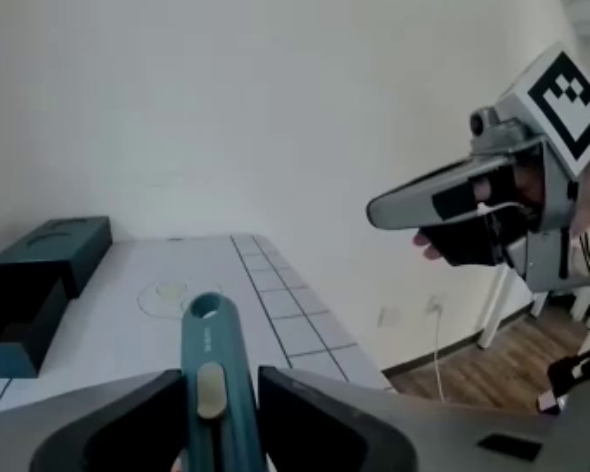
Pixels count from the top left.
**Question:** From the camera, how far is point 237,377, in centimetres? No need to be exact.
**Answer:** 9 cm

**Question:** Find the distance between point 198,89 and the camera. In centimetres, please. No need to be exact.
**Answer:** 48 cm

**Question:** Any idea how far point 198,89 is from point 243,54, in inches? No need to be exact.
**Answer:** 5 in

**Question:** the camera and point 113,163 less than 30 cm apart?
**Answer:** no

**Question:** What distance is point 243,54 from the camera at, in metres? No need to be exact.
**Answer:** 0.49 m

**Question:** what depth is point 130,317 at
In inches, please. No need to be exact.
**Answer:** 11 in

